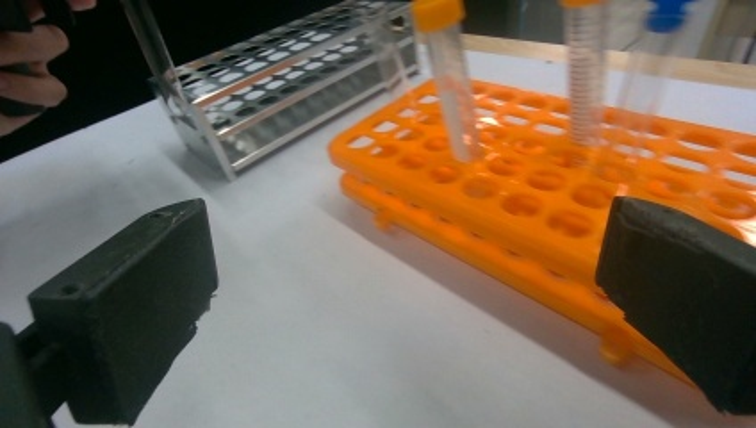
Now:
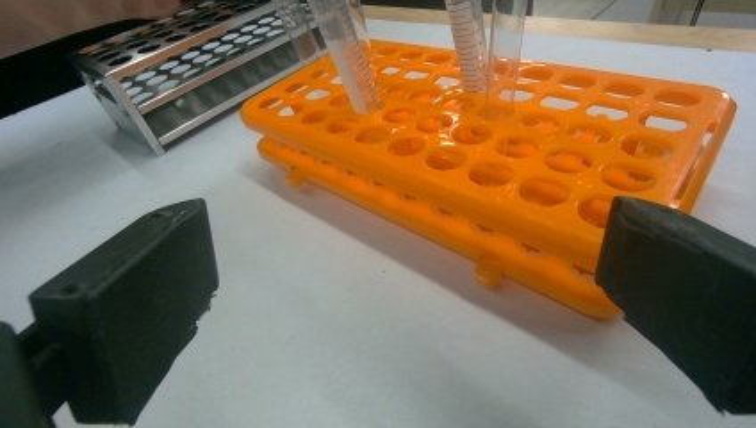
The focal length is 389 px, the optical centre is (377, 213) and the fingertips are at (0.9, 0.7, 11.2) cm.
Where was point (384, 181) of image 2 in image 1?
[481, 232]
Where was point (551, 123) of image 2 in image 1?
[680, 188]
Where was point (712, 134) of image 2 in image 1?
out of view
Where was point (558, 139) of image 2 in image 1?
[692, 206]
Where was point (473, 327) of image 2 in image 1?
[595, 405]
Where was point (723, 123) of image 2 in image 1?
out of view
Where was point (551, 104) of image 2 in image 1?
[676, 165]
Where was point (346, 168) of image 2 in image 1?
[439, 215]
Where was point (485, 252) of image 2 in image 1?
[609, 324]
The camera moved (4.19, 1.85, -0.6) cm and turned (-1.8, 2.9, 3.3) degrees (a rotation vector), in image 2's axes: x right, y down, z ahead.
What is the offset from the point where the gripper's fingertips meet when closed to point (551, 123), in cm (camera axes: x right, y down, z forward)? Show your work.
Same point in image 1: (680, 188)
Lens distortion: small
Without the rotation = (680, 188) rotated by (1.8, -2.9, -3.3) degrees = (648, 161)
Disparity in x = 648 − 551 = 97 px
Pixels from centre = 648 − 377 = 271 px
Depth = (focal length × move right − pixels from centre × move ahead) / disparity = (389 × 4.19 − 271 × (-0.6)) / 97 = (1629.91 − (-162.6)) / 97 = 1792.51 / 97 = 18.5 cm
Right of the camera = (x − centre x) × depth / focal length = (551 − 377) × 18.5 / 389 = 8.3 cm
Down from the camera = (y − centre y) × depth / focal length = (123 − 213) × 18.5 / 389 = -4.3 cm
From the fingertips = (right, down, depth) − fingertips = (8.3, -4.3, 18.5) − (0.9, 0.7, 11.2) = (7.4, -5.0, 7.3) cm
Between the fingers? no
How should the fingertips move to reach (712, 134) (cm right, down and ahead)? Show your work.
Same point in image 1: out of view, so can't triangulate
Depth by eye ≈ 16.1 cm
Right of the camera = (x − centre x) × depth / focal length = (712 − 377) × 16.1 / 389 = 13.9 cm
Down from the camera = (y − centre y) × depth / focal length = (134 − 213) × 16.1 / 389 = -3.3 cm
From the fingertips = (right, down, depth) − fingertips = (13.9, -3.3, 16.1) − (0.9, 0.7, 11.2) = (13.0, -4.0, 4.9) cm
Between the fingers? no
